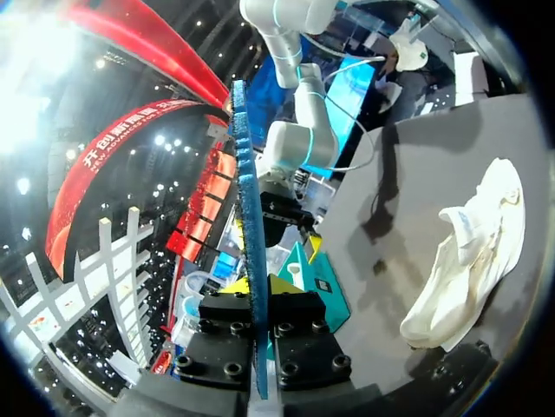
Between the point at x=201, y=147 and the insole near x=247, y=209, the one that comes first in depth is the insole near x=247, y=209.
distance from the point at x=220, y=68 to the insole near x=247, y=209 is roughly 7.42 meters
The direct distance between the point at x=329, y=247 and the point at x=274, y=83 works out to 2.06 meters.
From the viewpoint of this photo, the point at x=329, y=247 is 0.72 meters away.
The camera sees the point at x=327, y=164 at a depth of 0.40 meters.
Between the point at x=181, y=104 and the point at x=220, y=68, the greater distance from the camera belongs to the point at x=220, y=68.
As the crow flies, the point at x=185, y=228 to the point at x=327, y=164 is 7.95 meters.
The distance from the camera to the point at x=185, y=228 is 7.30 meters.
